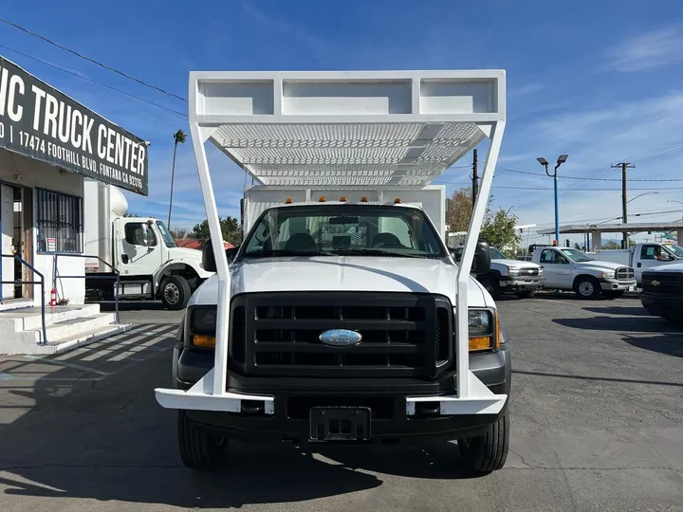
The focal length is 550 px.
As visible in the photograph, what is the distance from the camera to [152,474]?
380cm

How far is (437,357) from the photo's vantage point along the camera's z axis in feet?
10.5

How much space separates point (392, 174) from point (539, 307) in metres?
9.70

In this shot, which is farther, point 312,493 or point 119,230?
point 119,230

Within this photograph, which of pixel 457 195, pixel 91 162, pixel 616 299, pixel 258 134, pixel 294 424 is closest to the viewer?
pixel 294 424

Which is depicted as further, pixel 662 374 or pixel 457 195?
pixel 457 195

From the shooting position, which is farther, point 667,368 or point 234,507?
point 667,368

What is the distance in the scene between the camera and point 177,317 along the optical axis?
42.8ft

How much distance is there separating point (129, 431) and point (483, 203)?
3.51 meters

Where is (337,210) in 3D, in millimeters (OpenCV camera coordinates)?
(-39, -413, 5039)

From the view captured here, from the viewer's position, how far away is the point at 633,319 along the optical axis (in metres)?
12.3

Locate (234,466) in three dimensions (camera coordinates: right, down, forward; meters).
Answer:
(-0.76, 1.51, 3.94)

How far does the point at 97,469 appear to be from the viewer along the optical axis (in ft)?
12.8

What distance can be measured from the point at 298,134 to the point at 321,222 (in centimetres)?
84

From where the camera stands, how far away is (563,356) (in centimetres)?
794

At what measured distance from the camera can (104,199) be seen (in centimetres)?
1470

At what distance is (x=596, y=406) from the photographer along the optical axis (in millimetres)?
5465

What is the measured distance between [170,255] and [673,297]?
1181cm

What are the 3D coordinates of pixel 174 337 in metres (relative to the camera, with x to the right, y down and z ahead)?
(-2.95, 1.43, 9.70)

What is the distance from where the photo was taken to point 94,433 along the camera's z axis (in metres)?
4.67

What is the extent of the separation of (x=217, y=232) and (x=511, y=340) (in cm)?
704

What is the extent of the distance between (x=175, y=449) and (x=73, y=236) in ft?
29.5

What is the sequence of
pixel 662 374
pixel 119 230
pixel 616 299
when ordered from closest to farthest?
pixel 662 374 → pixel 119 230 → pixel 616 299
